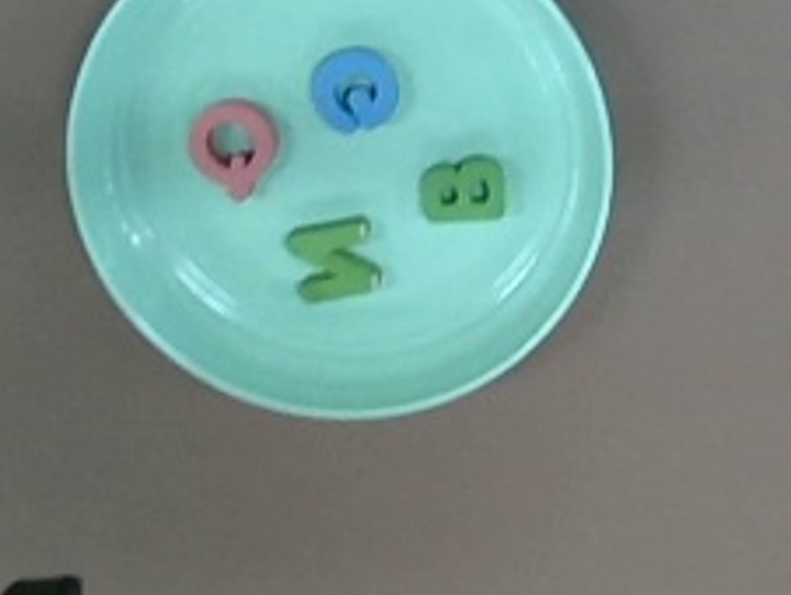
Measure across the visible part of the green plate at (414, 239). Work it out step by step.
True span ≈ 19.7 cm
Opposite edges: (68, 159), (610, 159)
Span in pixels = 610 − 68 = 542 px
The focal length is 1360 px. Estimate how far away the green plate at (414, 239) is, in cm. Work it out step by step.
Depth = focal length × true span ÷ span in pixels = 1360 × 19.7 ÷ 542 = 49.4 cm
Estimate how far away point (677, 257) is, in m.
0.531
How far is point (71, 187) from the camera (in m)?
0.491
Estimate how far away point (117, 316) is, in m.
0.531
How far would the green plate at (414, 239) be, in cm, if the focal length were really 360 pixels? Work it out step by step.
Depth = focal length × true span ÷ span in pixels = 360 × 19.7 ÷ 542 = 13.1 cm
